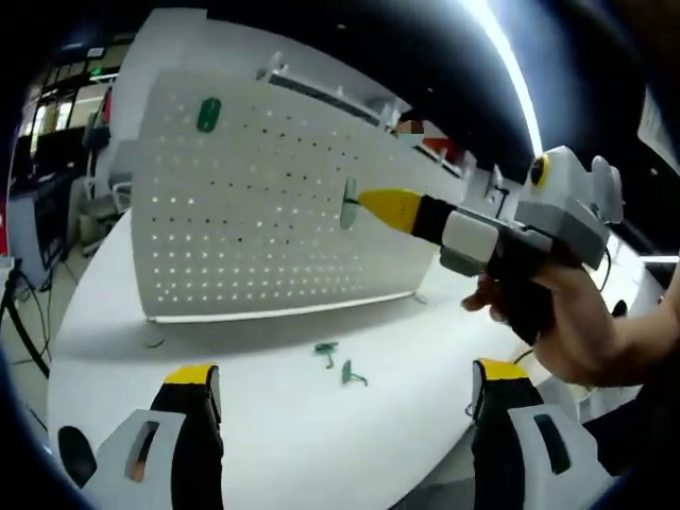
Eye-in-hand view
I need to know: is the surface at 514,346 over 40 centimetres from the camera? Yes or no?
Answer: Yes.
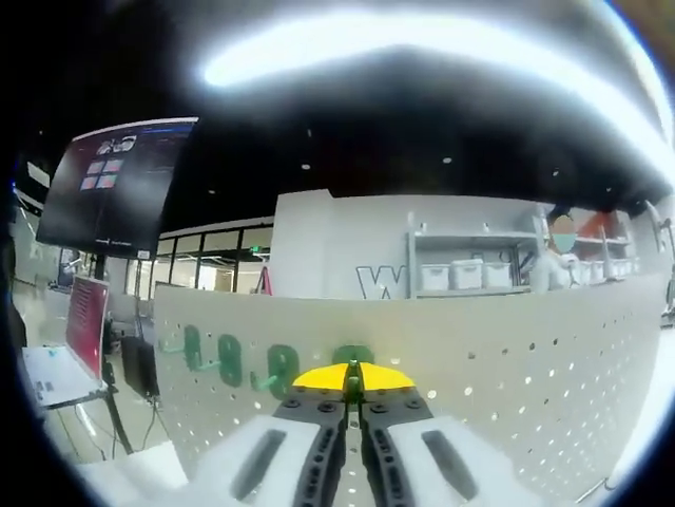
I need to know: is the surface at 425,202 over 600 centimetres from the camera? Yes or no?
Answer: No.
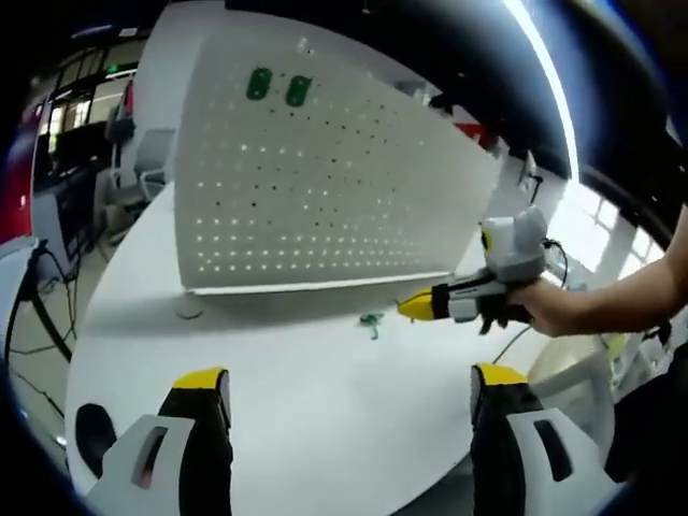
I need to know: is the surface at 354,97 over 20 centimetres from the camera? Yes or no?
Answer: Yes.
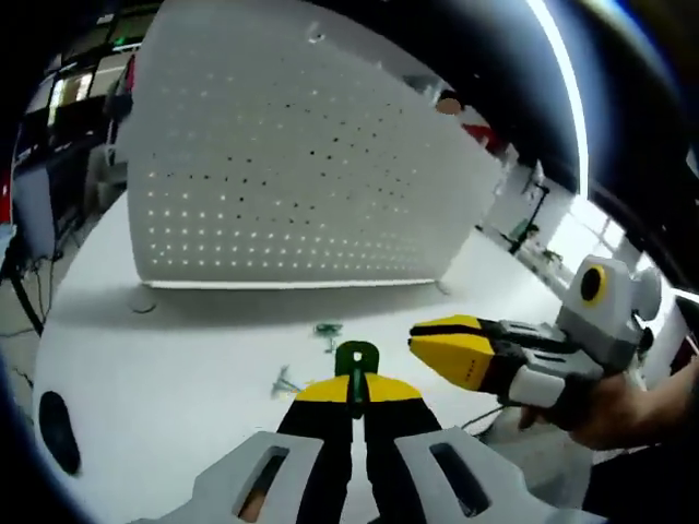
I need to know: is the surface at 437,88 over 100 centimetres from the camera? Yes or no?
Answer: Yes.
